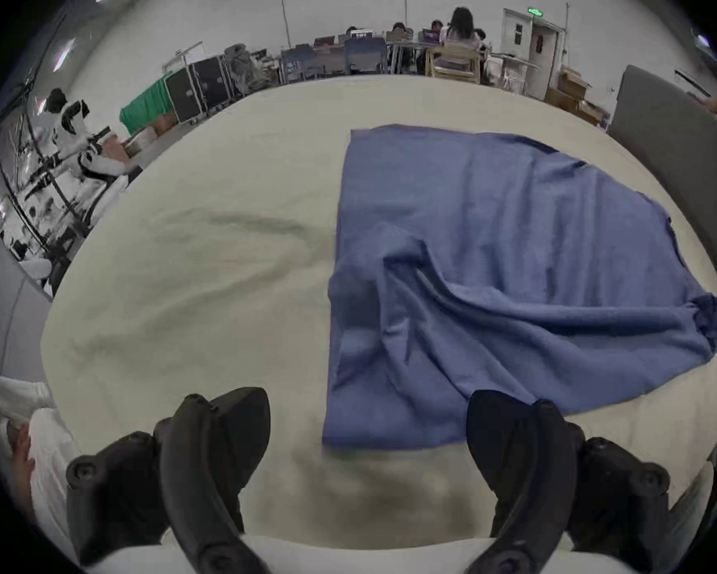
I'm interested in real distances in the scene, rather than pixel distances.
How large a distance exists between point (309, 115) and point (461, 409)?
1.823 ft

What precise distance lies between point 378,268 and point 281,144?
30.8 centimetres

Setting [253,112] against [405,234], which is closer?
[405,234]

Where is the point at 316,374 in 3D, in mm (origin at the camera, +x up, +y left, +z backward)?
(-52, 25, -131)

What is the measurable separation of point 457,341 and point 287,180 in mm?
245

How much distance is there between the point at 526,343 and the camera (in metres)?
0.123

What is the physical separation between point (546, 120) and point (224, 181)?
0.839 metres

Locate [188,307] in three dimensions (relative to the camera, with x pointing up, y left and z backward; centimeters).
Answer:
(-1.7, 14.4, -16.5)

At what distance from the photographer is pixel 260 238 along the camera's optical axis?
0.649 feet

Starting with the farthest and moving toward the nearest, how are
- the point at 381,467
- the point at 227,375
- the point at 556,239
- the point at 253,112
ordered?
the point at 253,112
the point at 556,239
the point at 227,375
the point at 381,467

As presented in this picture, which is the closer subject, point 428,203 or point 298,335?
point 298,335

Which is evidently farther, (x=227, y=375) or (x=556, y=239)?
(x=556, y=239)

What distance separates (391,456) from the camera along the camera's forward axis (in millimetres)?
102

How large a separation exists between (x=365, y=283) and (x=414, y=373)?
6.6cm

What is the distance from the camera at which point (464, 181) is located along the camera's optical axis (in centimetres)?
21.9

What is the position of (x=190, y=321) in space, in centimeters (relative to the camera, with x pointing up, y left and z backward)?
(-2.8, 13.7, -15.8)

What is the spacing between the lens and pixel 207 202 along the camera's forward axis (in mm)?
253

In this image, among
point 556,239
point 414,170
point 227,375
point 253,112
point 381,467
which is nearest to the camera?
point 381,467

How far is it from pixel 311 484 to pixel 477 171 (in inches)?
12.81

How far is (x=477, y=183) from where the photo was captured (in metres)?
0.217

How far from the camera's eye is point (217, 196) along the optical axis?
0.843ft

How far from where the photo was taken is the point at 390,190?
0.215m

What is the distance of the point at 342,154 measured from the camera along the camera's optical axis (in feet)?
0.896
